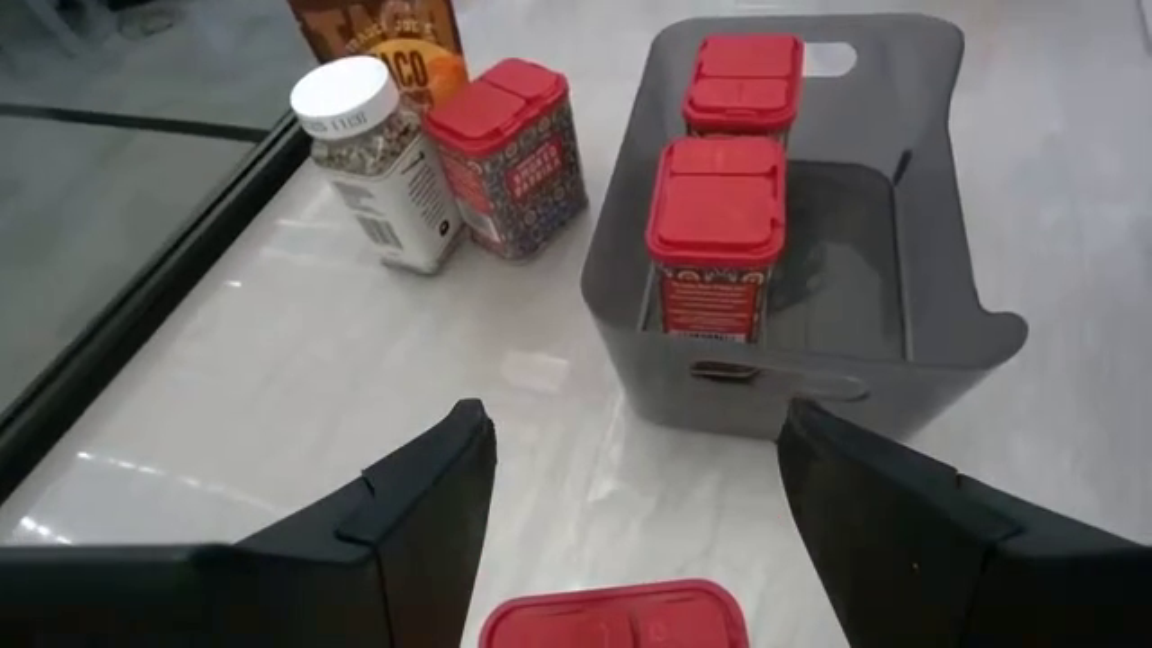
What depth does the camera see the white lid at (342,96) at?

approx. 27.7 centimeters

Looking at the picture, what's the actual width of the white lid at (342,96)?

approx. 4.8 centimeters

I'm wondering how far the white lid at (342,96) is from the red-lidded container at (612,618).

approx. 25.9 centimeters

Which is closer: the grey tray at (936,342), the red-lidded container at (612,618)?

the red-lidded container

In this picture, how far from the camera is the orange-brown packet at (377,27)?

approx. 33.2 centimeters

